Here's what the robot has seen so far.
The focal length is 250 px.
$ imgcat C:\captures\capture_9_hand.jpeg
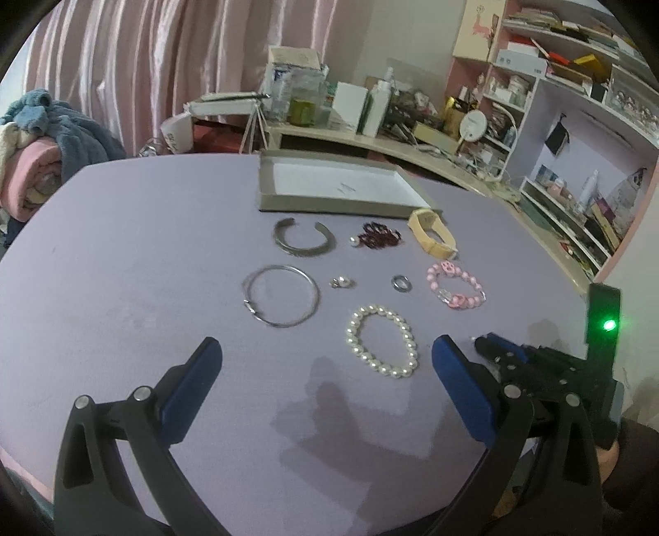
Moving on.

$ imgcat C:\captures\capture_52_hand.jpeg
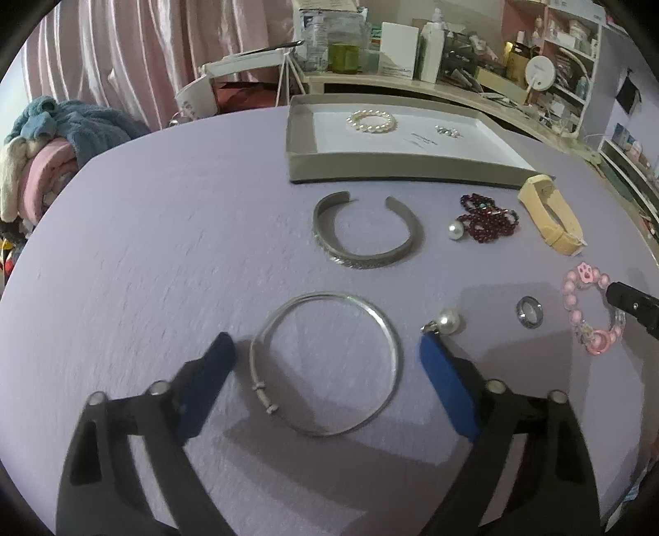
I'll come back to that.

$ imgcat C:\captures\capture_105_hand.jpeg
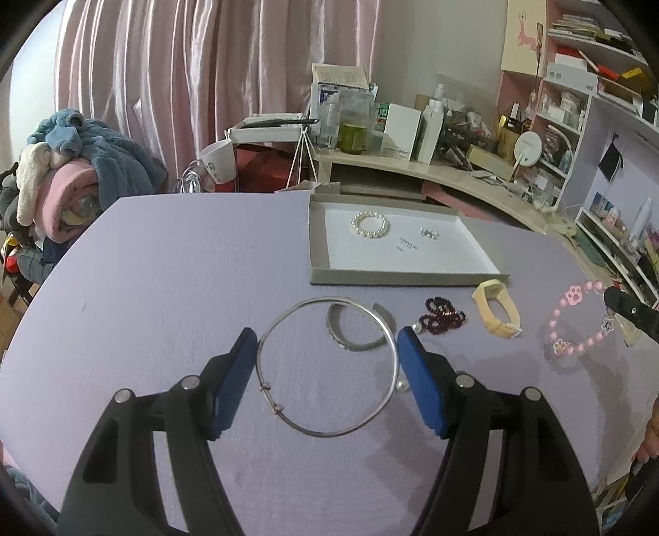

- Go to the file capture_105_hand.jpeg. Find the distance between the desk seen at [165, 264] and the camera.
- approximately 29.7 cm
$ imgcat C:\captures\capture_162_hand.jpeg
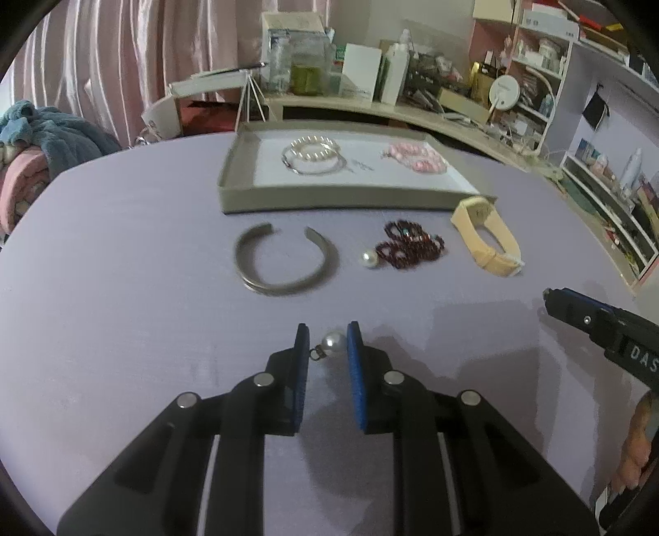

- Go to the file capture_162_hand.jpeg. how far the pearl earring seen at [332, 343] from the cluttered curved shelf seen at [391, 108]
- approximately 79.0 cm
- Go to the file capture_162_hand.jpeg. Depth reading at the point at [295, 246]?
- approximately 19.1 cm
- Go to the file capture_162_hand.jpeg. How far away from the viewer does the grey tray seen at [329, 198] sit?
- approximately 21.4 cm
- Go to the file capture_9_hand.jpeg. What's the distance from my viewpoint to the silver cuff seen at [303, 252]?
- approximately 27.4 cm
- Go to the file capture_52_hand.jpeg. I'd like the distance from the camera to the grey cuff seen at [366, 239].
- approximately 16.0 cm
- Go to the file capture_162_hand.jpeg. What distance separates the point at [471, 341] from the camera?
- approximately 15.0 cm
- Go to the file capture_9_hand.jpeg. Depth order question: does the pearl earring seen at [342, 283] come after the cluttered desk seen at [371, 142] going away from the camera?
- no
